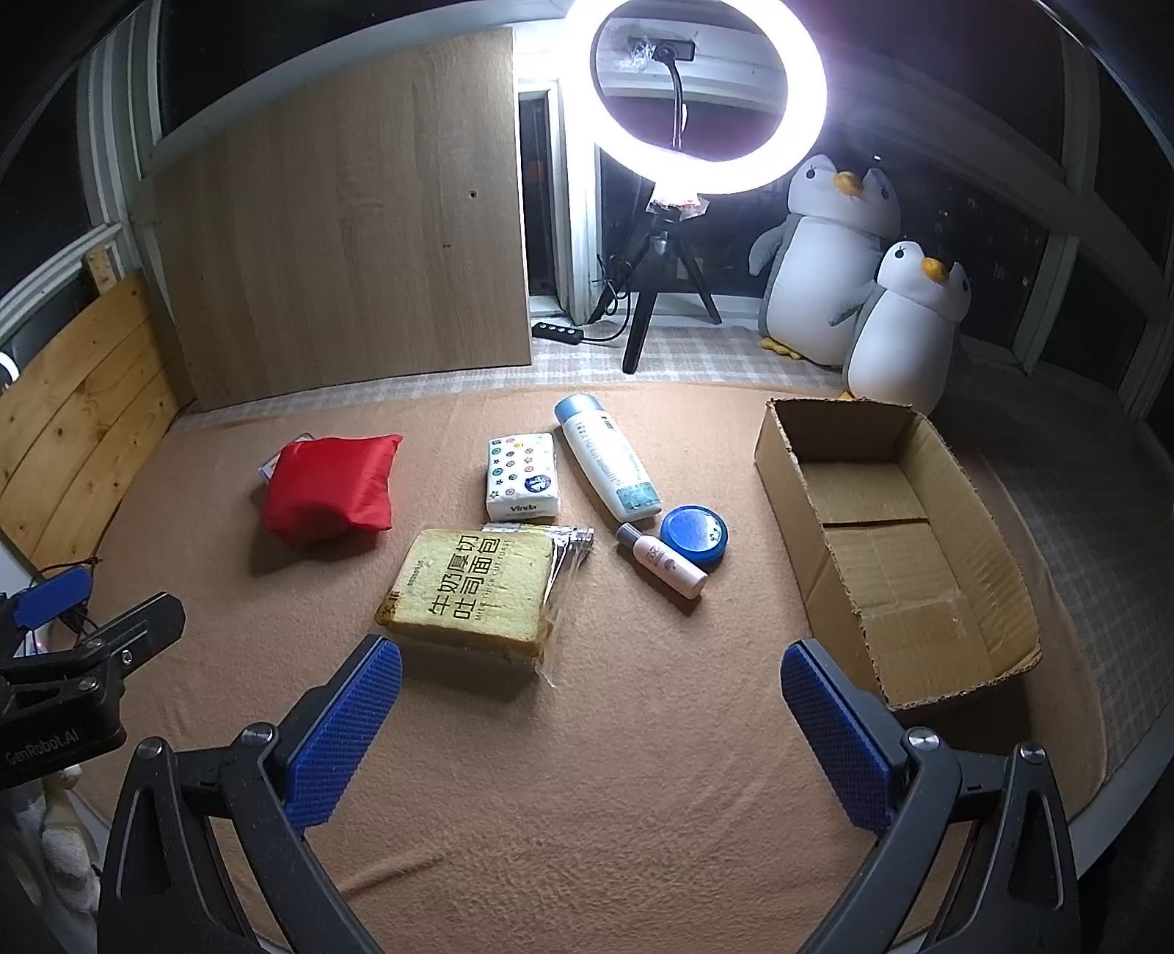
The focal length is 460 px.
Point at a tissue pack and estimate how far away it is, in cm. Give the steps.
Pixel: (523, 478)
Edges: (486, 478), (558, 478)
Size in pixels = 558 − 486 = 72 px
True size ≈ 5.5 cm
Distance from the camera = focal length × true size / size in pixels = 460 × 5.5 / 72 = 35.1 cm
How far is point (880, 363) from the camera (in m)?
0.371
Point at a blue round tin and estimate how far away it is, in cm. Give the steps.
Pixel: (694, 536)
Edges: (667, 512), (724, 553)
Size in pixels = √((724 − 667)² + (553 − 512)²) = 70 px
True size ≈ 5.1 cm
Distance from the camera = focal length × true size / size in pixels = 460 × 5.1 / 70 = 33.5 cm
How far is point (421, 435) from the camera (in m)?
0.421
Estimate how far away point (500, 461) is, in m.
0.351
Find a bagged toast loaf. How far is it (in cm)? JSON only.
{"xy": [470, 591], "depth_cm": 26.4}
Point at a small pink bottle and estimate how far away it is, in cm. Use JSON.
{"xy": [665, 562], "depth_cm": 29.6}
